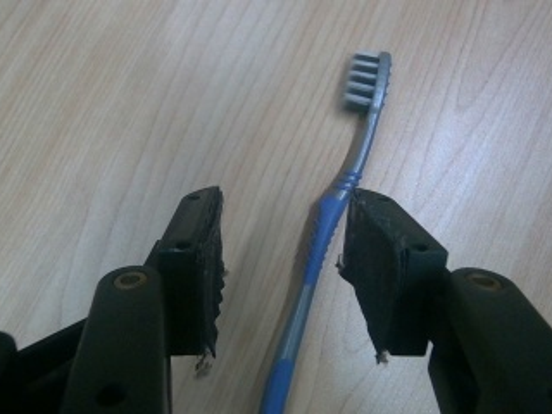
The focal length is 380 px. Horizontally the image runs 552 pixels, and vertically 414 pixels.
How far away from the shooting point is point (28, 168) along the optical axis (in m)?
0.17

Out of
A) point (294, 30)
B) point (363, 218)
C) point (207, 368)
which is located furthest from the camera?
point (294, 30)

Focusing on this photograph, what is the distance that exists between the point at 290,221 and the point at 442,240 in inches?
2.55

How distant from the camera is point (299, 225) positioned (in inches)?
6.48

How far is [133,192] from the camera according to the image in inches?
6.54

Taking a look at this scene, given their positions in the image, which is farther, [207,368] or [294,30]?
[294,30]

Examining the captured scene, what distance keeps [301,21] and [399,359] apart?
15.7 cm

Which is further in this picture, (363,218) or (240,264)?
(240,264)

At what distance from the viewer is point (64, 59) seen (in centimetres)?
17.4

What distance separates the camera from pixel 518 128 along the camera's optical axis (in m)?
0.17

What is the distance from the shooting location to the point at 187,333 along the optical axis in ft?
0.26

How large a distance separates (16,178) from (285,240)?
12.9 centimetres

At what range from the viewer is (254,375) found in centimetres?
15.6

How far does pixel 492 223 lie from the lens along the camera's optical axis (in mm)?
165

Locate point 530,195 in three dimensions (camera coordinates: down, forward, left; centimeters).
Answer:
(-0.5, 16.7, -10.8)

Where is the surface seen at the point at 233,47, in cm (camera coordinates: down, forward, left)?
(-7.5, 17.5, 2.0)

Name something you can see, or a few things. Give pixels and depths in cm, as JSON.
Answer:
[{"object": "toothbrush", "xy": [342, 185], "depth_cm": 15.9}]

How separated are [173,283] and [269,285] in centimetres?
8.8
